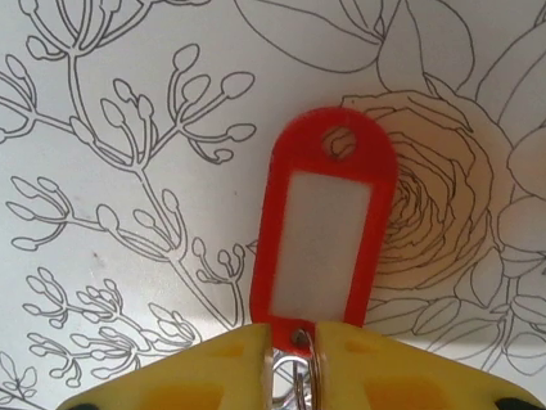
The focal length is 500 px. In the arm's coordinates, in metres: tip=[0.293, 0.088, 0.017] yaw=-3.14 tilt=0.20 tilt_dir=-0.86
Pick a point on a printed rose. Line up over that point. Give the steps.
Printed rose: pixel (454, 189)
Going straight down, the gripper lands at: (296, 331)
Gap right in the picture ≈ 0.028 m
Gap up in the picture ≈ 0.030 m
Picture right, in the arm's axes = (cos(yaw), sin(yaw)) = (cos(-3.14), sin(-3.14)) = (-1.000, -0.002)
Picture up, in the arm's axes = (-sin(yaw), cos(yaw)) = (0.002, -1.000)
Move = gap right × picture right + gap up × picture up = 0.028 × (-1.000, -0.002) + 0.030 × (0.002, -1.000) = (-0.028, -0.030) m
New position = tip + move = (0.293, 0.088) + (-0.028, -0.030) = (0.265, 0.058) m
Length of the move = √((-0.028)² + (-0.030)²) = 0.041 m
Lined up before moving (within 0.02 m)? 0.041 ≥ 0.02, so no
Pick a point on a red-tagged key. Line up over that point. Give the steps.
Red-tagged key: pixel (328, 199)
Going straight down, the gripper lands at: (296, 331)
Gap right in the picture ≈ 0.006 m
Gap up in the picture ≈ 0.028 m
Picture right, in the arm's axes = (cos(yaw), sin(yaw)) = (cos(-3.14), sin(-3.14)) = (-1.000, -0.002)
Picture up, in the arm's axes = (-sin(yaw), cos(yaw)) = (0.002, -1.000)
Move = gap right × picture right + gap up × picture up = 0.006 × (-1.000, -0.002) + 0.028 × (0.002, -1.000) = (-0.006, -0.028) m
New position = tip + move = (0.293, 0.088) + (-0.006, -0.028) = (0.287, 0.060) m
Length of the move = √((-0.006)² + (-0.028)²) = 0.029 m
Lined up before moving (within 0.02 m)? 0.029 ≥ 0.02, so no
